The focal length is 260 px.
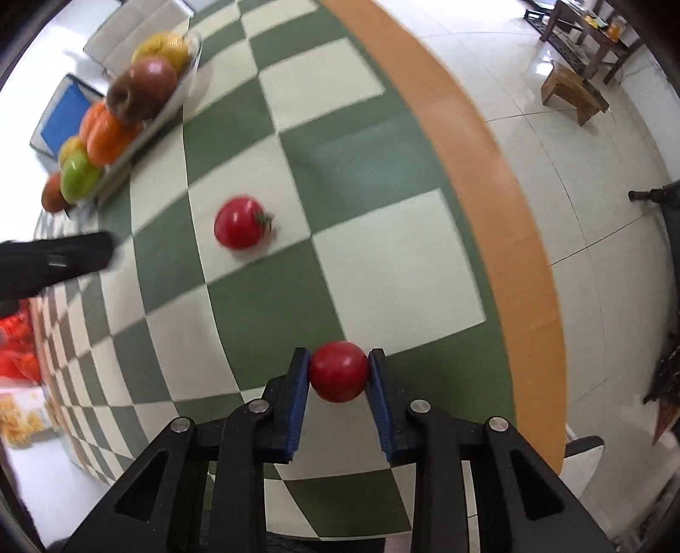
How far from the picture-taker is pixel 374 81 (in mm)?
135

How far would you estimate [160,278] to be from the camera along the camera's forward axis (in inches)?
6.89

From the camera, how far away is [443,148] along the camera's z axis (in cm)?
12.9

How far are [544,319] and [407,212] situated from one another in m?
0.104

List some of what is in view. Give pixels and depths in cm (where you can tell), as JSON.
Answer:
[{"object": "small red tomato", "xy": [338, 376], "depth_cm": 10.5}, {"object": "wooden stool", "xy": [573, 91]}, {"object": "green-and-cream checkered tablecloth", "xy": [382, 264], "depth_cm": 13.9}]

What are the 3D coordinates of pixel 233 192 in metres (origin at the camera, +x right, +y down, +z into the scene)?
(-0.071, -0.065, 0.158)

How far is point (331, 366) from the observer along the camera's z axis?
107 millimetres

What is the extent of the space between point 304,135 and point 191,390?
0.665ft

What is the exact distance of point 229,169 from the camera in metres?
0.159

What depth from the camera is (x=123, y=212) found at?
18.9 cm

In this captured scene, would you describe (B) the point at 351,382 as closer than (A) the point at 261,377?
Yes

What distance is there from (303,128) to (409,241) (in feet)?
0.328

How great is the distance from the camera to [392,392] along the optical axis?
86mm

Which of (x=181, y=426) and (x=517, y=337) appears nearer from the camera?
(x=181, y=426)

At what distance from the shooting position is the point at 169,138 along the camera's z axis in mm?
175

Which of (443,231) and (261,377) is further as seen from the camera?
(261,377)

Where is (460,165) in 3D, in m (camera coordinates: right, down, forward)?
(0.071, -0.071, 0.127)

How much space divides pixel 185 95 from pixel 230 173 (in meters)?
0.116
